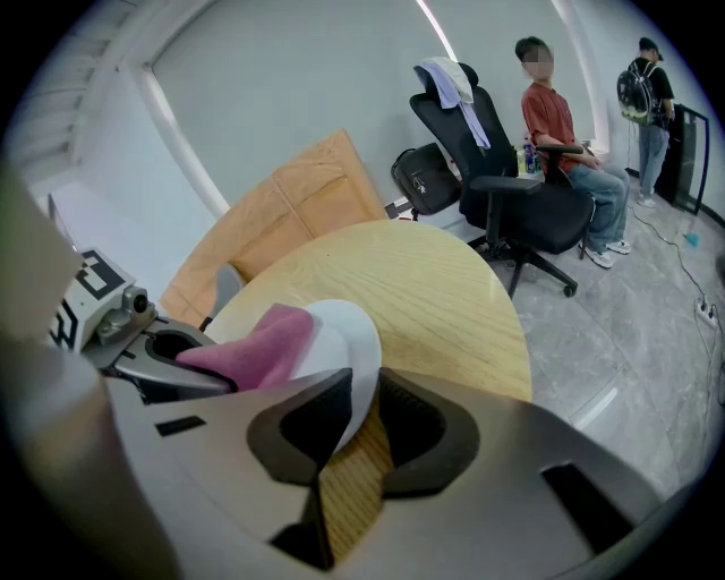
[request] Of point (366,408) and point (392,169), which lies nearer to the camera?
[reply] point (366,408)
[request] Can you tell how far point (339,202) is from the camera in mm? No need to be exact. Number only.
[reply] 803
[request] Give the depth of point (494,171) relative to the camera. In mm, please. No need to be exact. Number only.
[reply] 619
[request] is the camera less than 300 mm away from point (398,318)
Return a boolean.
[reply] True
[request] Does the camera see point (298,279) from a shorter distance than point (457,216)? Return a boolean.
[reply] True
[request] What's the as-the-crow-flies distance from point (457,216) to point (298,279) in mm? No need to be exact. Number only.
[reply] 1046
